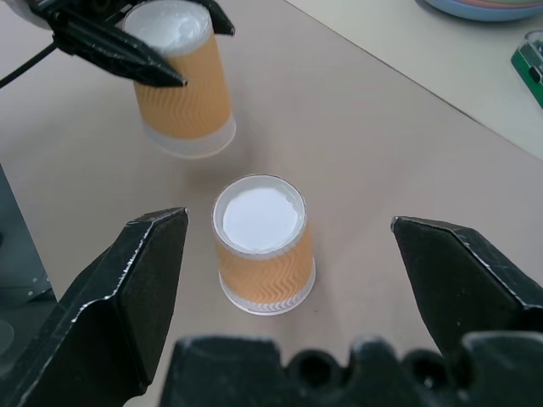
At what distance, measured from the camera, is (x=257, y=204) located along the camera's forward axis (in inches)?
7.66

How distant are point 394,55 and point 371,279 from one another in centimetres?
27.9

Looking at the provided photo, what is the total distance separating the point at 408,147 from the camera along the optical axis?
314 mm

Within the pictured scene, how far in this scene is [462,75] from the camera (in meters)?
0.366

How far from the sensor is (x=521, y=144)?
310mm

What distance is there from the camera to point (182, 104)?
0.725 feet

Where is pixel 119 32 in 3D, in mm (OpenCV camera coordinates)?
(-85, -97, 191)

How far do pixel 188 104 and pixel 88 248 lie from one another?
0.144m

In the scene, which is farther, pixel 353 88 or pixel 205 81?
pixel 353 88

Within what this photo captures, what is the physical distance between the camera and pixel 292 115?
1.124 ft

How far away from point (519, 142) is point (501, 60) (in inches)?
4.95

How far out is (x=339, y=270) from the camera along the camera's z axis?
0.821ft

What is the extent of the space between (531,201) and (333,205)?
6.45 inches

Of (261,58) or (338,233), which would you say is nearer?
(338,233)

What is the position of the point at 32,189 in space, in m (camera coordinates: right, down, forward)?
(-0.214, -0.011, 0.302)

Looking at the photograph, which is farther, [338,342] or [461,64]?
[461,64]

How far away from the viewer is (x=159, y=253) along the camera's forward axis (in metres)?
0.076

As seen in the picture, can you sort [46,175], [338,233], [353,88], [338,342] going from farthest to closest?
1. [353,88]
2. [46,175]
3. [338,233]
4. [338,342]

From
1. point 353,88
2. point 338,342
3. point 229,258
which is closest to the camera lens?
point 229,258

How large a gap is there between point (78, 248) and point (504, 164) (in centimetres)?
37.2

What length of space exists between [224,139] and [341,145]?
117 millimetres

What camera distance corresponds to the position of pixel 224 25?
0.793 ft

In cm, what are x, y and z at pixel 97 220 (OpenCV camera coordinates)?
(-14.4, 1.5, 28.2)
